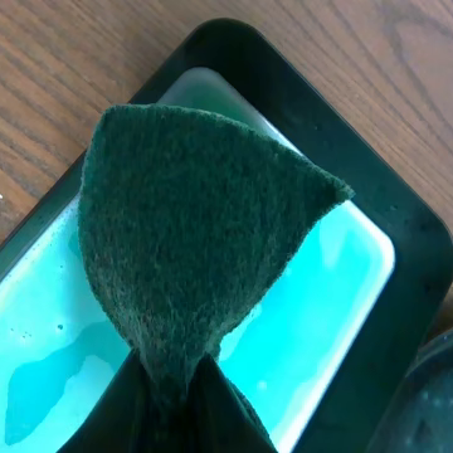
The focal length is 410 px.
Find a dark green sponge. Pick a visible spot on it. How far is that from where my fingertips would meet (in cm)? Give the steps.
Where the fingertips would meet: at (164, 372), depth ≈ 9.5 cm
Dark green sponge: at (204, 201), depth ≈ 8.8 cm
Ahead = object depth − fingertip depth = 8.8 − 9.5 = -0.7 cm
Right of the fingertips ≈ 0.9 cm
Down from the fingertips ≈ -3.9 cm
Total distance = √(ahead² + right² + down²) = √((-0.7)² + 0.9² + (-3.9)²) = 4.1 cm
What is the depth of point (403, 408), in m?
0.243
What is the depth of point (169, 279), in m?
0.083
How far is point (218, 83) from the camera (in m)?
0.221
